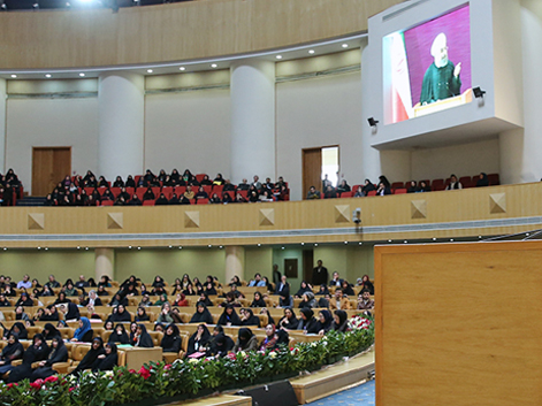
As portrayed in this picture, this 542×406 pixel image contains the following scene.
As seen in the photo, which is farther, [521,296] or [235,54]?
[235,54]

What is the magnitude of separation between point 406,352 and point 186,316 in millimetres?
12689

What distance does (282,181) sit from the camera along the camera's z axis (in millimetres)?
21440

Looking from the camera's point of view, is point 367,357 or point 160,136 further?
point 160,136

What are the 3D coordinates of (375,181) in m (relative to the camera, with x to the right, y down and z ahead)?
(3.20, -0.66, 20.28)

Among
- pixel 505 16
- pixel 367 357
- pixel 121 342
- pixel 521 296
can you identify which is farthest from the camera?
pixel 505 16

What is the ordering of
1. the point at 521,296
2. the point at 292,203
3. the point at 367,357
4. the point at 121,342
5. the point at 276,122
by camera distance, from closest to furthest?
1. the point at 521,296
2. the point at 367,357
3. the point at 121,342
4. the point at 292,203
5. the point at 276,122

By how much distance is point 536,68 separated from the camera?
683 inches

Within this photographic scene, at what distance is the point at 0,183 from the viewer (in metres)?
22.4

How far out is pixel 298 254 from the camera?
21.5 meters

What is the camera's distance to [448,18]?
56.2ft

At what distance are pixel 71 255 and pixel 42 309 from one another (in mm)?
6915

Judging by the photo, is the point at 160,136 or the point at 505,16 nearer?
the point at 505,16

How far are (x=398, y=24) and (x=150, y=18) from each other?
9.25m

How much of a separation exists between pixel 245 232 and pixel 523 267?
18.2 metres

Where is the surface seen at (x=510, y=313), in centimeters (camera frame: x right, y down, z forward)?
(85, 39, 231)

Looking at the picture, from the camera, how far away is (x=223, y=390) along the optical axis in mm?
5952

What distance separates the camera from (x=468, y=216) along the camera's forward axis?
54.2ft

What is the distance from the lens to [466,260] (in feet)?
7.97

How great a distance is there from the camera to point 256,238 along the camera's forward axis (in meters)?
20.3

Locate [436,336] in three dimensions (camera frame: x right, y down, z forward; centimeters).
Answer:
(62, 50, 245)

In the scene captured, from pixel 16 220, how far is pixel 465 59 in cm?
1417

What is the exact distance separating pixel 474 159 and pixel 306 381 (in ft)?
47.9
